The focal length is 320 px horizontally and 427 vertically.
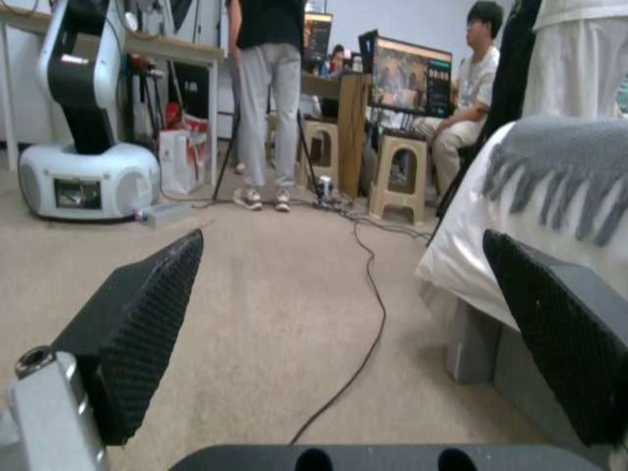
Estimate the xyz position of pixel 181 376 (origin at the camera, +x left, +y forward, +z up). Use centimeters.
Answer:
(32.0, 74.9, -25.4)

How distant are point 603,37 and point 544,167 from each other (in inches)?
26.22

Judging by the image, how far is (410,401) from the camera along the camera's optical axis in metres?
0.81

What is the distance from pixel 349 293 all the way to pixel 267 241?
0.52 m

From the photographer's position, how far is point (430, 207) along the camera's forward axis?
2.54m

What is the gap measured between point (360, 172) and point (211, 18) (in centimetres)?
179.2

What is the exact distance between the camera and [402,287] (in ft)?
4.46

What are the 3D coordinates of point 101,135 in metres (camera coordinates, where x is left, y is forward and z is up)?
(0.974, 1.436, 0.329)

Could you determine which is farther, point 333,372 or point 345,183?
point 345,183

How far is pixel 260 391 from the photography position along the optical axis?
75.6cm

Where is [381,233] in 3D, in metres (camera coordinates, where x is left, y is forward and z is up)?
(-0.391, 1.949, -0.003)

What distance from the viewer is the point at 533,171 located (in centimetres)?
67.5

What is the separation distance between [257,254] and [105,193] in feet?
2.41

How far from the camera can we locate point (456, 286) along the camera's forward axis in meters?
0.83

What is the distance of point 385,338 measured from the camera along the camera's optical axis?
1027mm

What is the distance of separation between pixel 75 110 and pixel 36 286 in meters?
0.67

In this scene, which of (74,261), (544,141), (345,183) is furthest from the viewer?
(345,183)

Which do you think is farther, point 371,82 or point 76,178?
point 371,82

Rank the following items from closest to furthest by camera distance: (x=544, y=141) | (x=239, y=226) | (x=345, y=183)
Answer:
1. (x=544, y=141)
2. (x=239, y=226)
3. (x=345, y=183)

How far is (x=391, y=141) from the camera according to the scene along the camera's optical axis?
209.3 centimetres

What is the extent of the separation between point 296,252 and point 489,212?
0.92 metres

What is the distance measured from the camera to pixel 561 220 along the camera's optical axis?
607 mm

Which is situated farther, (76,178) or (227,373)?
(76,178)
